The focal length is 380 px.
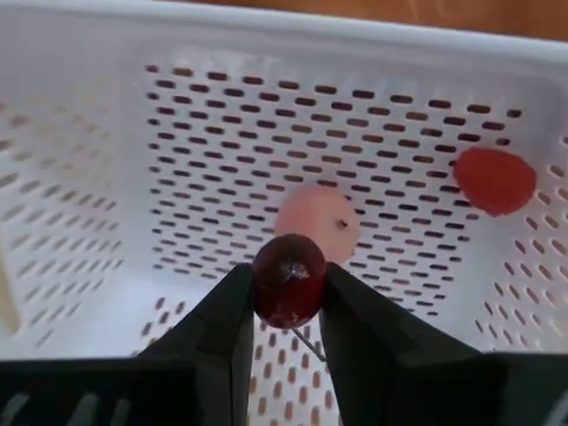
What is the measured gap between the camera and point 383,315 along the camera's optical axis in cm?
7.4

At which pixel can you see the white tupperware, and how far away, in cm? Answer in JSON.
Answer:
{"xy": [45, 71], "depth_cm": 11.2}

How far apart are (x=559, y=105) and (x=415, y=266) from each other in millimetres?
82

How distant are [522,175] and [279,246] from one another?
0.327ft

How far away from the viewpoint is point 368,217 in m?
0.173

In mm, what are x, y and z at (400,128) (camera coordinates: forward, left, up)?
(157, -46, 34)

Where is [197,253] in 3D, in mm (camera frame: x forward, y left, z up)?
(192, 44, -21)

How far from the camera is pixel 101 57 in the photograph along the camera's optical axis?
0.141 metres

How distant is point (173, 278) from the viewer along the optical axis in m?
0.200

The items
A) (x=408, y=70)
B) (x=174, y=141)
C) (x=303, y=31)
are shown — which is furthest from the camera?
(x=174, y=141)

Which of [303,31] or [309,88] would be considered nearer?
[303,31]

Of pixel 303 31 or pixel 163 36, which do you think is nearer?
pixel 303 31

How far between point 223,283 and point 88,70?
10.0 centimetres

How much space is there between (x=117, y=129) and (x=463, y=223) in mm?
154

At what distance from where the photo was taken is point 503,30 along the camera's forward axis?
13.6 cm

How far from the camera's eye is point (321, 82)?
0.150 metres

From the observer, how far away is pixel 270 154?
6.47 inches

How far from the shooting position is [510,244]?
0.164 m
